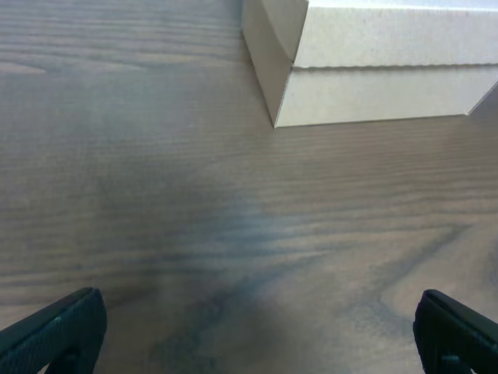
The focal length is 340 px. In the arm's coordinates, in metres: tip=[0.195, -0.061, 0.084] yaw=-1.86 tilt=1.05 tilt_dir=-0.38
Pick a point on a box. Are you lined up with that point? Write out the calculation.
Box: pixel (362, 60)
Spot straight below the gripper: (225, 353)
Offset right in the picture ≈ 0.073 m
Offset up in the picture ≈ 0.165 m
Picture right, in the arm's axes = (cos(yaw), sin(yaw)) = (cos(-1.86), sin(-1.86)) = (-0.285, -0.958)
Picture up, in the arm's axes = (-sin(yaw), cos(yaw)) = (0.958, -0.285)
Move = offset right × picture right + offset up × picture up = 0.073 × (-0.285, -0.958) + 0.165 × (0.958, -0.285) = (0.137, -0.117) m
Target = tip + move = (0.195, -0.061) + (0.137, -0.117) = (0.332, -0.178) m
Distance to move = √(0.137² + (-0.117)²) = 0.180 m
Lined up (within 0.02 m)? 0.180 ≥ 0.02, so no
